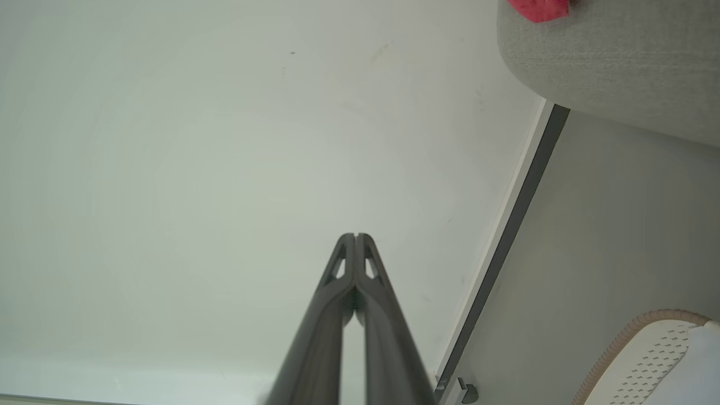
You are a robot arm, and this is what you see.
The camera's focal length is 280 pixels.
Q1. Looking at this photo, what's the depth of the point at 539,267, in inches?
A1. 25.6

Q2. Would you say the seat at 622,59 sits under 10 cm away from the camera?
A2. No.

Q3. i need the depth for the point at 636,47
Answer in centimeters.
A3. 17.2

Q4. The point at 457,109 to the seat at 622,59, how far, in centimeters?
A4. 41.7

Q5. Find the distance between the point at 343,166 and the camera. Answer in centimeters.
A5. 63.2

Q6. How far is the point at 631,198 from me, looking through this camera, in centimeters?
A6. 45.8

